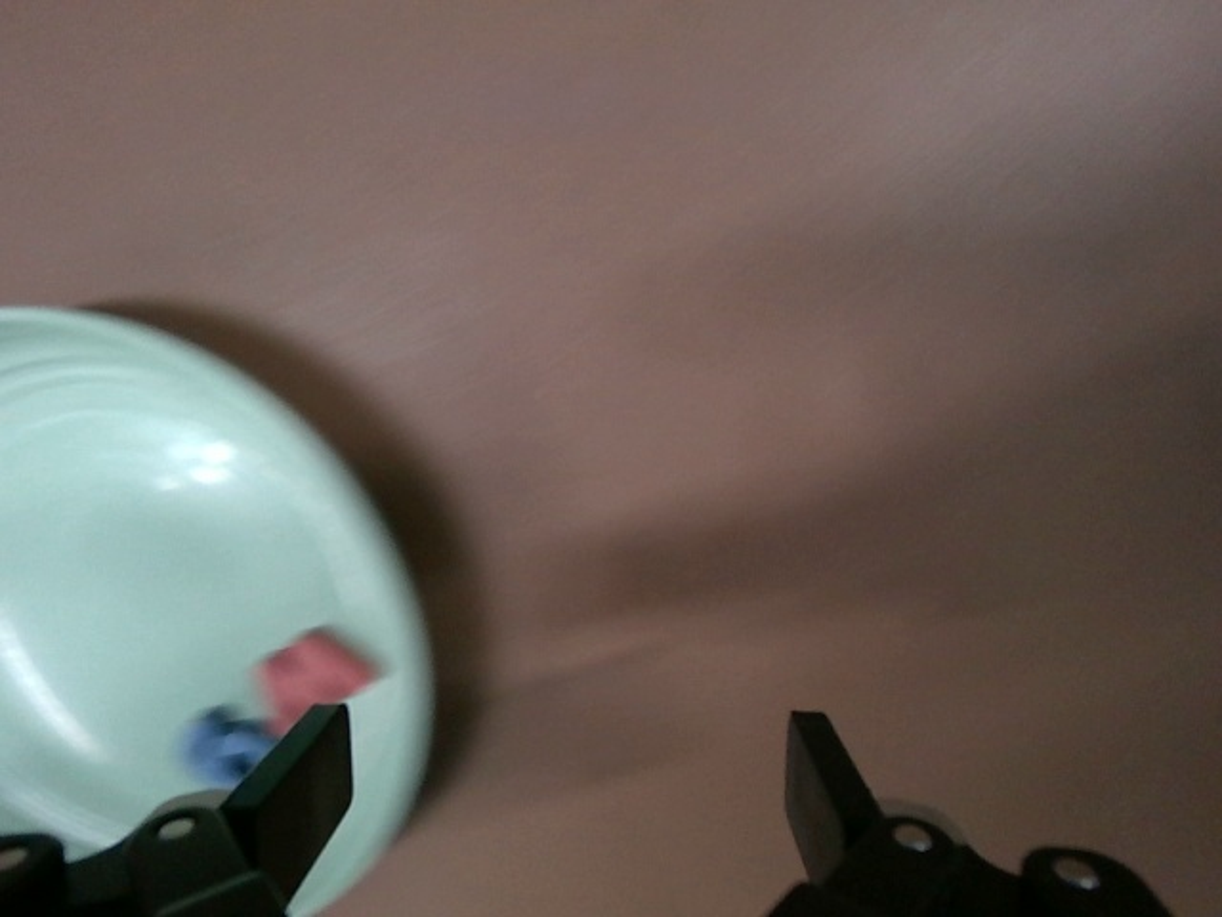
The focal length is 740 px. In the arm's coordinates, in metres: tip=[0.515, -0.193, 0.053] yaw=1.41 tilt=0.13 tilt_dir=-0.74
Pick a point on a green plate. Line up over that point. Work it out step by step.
Green plate: at (184, 530)
Spot straight below the gripper: (597, 633)
Offset right in the picture ≈ -0.124 m
Offset up in the picture ≈ 0.033 m
Picture right, in the arm's axes = (cos(yaw), sin(yaw)) = (cos(1.41), sin(1.41)) = (0.160, 0.987)
Picture up, in the arm's axes = (-sin(yaw), cos(yaw)) = (-0.987, 0.160)
Move = offset right × picture right + offset up × picture up = -0.124 × (0.160, 0.987) + 0.033 × (-0.987, 0.160) = (-0.052, -0.117) m
Goal = tip + move = (0.515, -0.193) + (-0.052, -0.117) = (0.463, -0.310) m
Length of the move = √((-0.052)² + (-0.117)²) = 0.128 m
Lined up already (within 0.02 m)? 0.128 ≥ 0.02, so no
